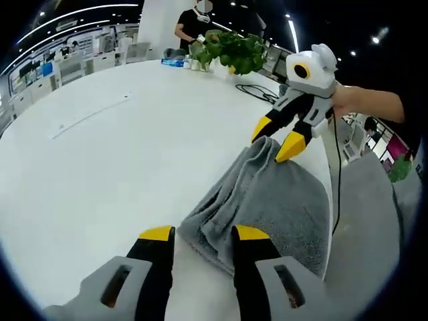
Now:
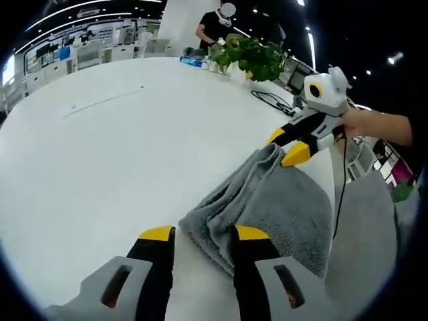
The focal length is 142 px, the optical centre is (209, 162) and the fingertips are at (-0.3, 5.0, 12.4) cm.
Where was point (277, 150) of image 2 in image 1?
[268, 143]
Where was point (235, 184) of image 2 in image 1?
[227, 188]
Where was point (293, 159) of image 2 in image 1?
[288, 153]
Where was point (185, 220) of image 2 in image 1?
[180, 228]
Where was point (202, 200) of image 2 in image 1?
[195, 208]
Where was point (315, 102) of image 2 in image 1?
[302, 84]
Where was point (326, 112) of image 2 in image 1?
[314, 94]
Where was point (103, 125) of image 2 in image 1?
[92, 141]
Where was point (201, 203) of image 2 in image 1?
[194, 211]
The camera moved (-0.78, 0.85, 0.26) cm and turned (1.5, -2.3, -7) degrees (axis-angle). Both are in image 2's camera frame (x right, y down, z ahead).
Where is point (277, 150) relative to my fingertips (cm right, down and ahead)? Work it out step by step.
In image 1: (268, 143)
Lens distortion: small
Corrected for the turn = (268, 143) rotated by (-1.5, 2.3, 7) degrees = (276, 154)
Shift in y = 154 - 150 = 4 px, too small to triangulate
Depth ≈ 20.2 cm
Right of the camera ≈ 10.5 cm
Down from the camera ≈ -1.9 cm
From the fingertips = (right, down, depth) - fingertips = (10.5, -1.9, 20.2) - (-0.3, 5.0, 12.4) = (10.8, -6.9, 7.8) cm
Would closing now pinch that exact spot? no
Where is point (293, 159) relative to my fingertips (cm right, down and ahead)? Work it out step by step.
In image 1: (288, 153)
Lens distortion: too large to triangulate
Depth ≈ 18.6 cm
Right of the camera ≈ 12.5 cm
Down from the camera ≈ -0.5 cm
From the fingertips = (right, down, depth) - fingertips = (12.5, -0.5, 18.6) - (-0.3, 5.0, 12.4) = (12.8, -5.5, 6.2) cm
Would closing now pinch that exact spot? no
